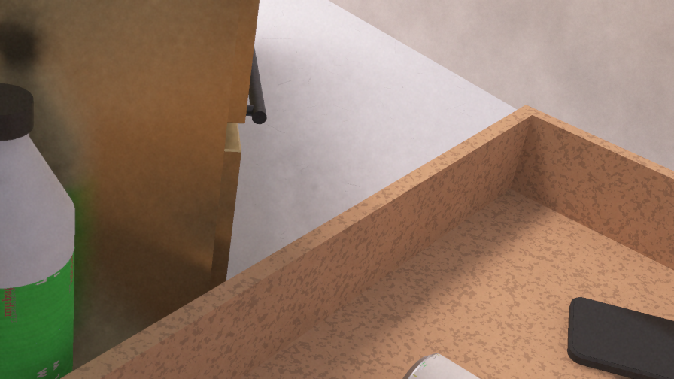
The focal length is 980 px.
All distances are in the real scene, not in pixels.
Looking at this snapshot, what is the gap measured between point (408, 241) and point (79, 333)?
0.828 ft

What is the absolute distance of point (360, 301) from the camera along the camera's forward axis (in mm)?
674

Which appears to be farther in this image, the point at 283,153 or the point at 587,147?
the point at 283,153

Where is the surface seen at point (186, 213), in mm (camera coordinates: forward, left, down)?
(527, 81, 13)

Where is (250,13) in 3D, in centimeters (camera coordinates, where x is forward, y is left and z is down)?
(49.1, 4.4, -8.8)

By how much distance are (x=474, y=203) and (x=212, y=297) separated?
0.998 ft

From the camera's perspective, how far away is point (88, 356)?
57.2 cm

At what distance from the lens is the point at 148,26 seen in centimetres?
46.6

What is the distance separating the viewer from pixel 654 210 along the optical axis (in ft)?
2.495

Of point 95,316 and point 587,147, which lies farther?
point 587,147

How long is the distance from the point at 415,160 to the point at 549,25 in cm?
19.5

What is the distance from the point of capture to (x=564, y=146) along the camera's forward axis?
79.0 centimetres

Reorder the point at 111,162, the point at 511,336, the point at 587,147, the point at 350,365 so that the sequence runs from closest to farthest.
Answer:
the point at 111,162 < the point at 350,365 < the point at 511,336 < the point at 587,147

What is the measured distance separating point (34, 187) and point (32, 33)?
0.241ft

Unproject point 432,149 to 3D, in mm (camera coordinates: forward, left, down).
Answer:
(881, -86, -36)

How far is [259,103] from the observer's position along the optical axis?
716 millimetres

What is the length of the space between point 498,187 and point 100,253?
384 mm

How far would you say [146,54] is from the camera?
18.65 inches

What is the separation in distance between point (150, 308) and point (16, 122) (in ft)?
0.540

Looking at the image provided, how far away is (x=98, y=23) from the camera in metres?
0.462

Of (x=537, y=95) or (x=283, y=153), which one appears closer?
(x=283, y=153)

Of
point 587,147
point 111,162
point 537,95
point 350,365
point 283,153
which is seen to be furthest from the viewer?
point 537,95

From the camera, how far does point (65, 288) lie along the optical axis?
1.580 feet
